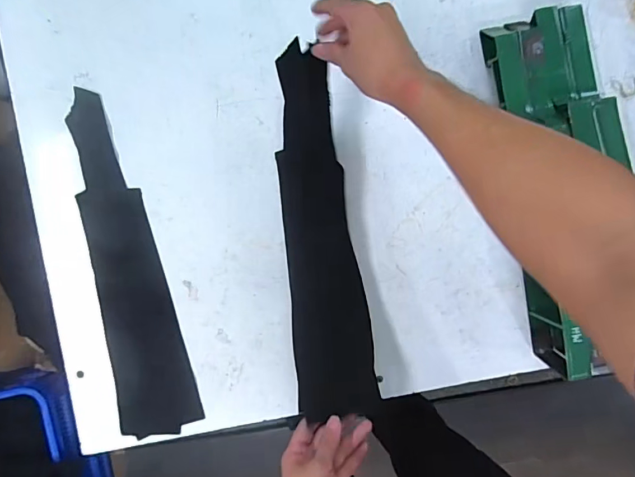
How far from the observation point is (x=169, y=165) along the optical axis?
608 mm

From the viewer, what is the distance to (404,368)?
63.1 centimetres

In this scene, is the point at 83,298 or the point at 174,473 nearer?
the point at 83,298

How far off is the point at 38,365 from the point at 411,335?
86.8cm

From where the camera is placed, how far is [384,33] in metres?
0.409

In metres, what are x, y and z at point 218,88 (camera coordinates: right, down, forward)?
(-0.138, -0.209, 0.607)

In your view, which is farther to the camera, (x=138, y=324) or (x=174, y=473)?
(x=174, y=473)

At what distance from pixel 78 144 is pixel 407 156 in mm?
457

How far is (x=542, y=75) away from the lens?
1.923ft

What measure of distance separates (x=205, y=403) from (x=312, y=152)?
0.388m

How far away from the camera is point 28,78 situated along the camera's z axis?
0.573 meters

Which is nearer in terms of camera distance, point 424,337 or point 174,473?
point 424,337

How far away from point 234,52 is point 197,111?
3.79 inches

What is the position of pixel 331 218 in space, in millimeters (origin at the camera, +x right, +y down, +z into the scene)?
(19, -27, 590)

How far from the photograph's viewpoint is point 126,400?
0.626 meters

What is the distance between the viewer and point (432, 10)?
0.617m

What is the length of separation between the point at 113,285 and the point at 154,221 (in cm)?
10.9

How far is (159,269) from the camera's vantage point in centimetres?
61.1

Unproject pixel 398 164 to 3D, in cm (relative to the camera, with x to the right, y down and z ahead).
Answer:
(11.7, -10.7, 62.3)

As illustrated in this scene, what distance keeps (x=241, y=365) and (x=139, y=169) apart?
0.312 meters

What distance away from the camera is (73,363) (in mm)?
616
